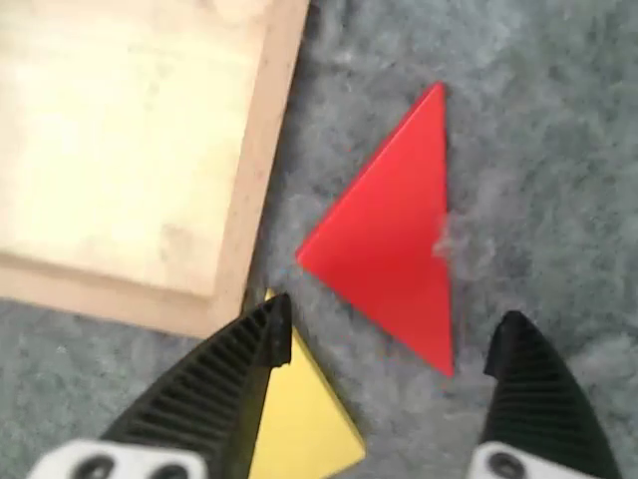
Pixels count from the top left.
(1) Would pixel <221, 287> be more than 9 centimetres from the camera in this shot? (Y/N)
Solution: Y
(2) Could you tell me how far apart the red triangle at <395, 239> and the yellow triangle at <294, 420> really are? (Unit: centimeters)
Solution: 7.4
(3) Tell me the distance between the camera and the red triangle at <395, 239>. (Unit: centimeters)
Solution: 14.9
